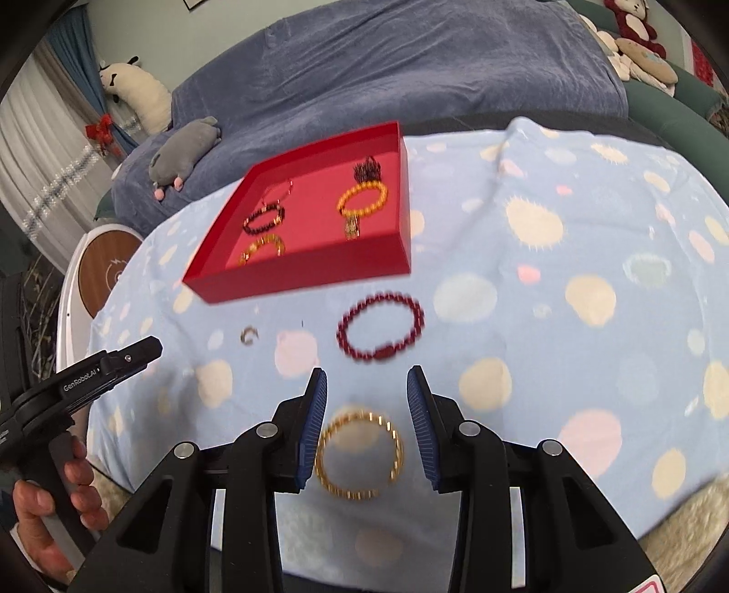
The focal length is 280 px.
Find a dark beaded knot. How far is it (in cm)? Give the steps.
Location: (386, 351)
Endpoints: (341, 349), (419, 303)
Apparent size = sqrt((419 - 341)^2 + (349 - 303)^2) = 91 px
Actual size ≈ 6.7 cm
Distance = focal length * actual size / apparent size = 280 * 6.7 / 91 = 20.6 cm
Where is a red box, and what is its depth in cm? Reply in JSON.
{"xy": [320, 256], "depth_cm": 21.6}
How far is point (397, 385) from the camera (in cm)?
18.1
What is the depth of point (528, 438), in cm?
13.3
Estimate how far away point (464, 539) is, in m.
0.042
